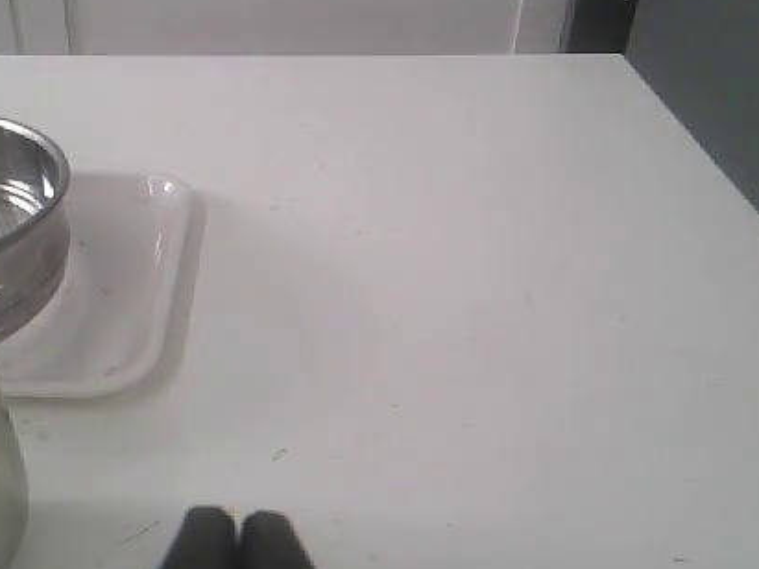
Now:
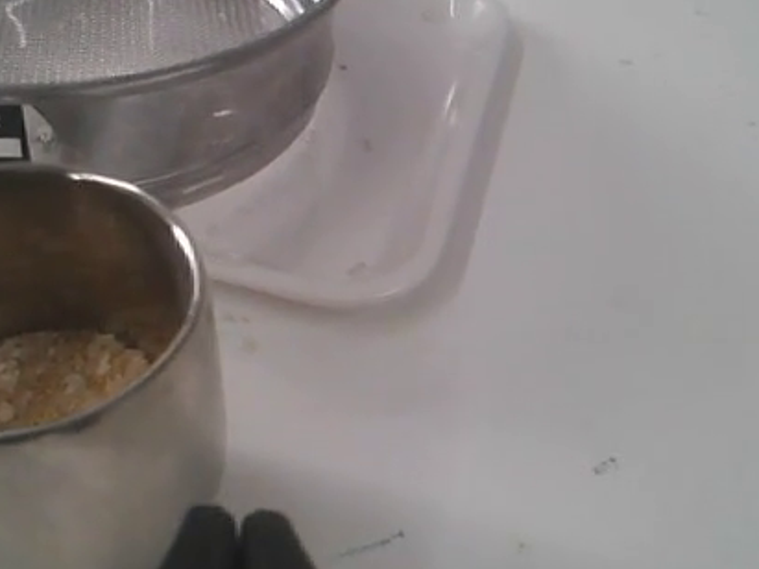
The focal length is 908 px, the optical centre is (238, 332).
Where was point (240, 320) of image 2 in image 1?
[33, 421]
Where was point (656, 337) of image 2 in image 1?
[304, 373]
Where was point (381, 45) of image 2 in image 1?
[107, 223]
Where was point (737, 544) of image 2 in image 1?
[357, 477]
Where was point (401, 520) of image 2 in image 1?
[156, 513]
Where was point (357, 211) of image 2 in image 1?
[104, 335]
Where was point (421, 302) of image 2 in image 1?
[155, 383]
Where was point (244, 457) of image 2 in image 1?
[48, 501]
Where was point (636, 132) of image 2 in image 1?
[284, 251]
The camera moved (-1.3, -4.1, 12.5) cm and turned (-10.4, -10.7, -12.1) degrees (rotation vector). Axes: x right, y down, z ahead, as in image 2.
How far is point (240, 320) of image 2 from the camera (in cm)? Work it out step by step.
In image 1: (33, 421)
Lens distortion: small
With the camera's turn undone = (33, 421) rotated by (10.4, 10.7, 12.1) degrees = (208, 230)
Parallax in y = 230 - 320 = -90 px
Pixels from centre = 230 - 332 = -102 px
Depth = (focal length · move down - pixels from centre · move ahead) / parallax = (908 · (-4.1) - (-102) · 12.5) / (-90) = (-3722.8 - (-1275)) / (-90) = -2447.8 / (-90) = 27.2 cm
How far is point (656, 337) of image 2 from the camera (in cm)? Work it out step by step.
In image 1: (304, 373)
Lens distortion: small
With the camera's turn undone = (304, 373) rotated by (10.4, 10.7, 12.1) degrees = (486, 239)
Parallax in x = 486 - 656 = -170 px
Pixels from centre = 486 - 238 = 248 px
Depth = (focal length · move right - pixels from centre · move ahead) / parallax = (908 · (-1.3) - 248 · 12.5) / (-170) = (-1180.4 - 3100) / (-170) = -4280.4 / (-170) = 25.2 cm
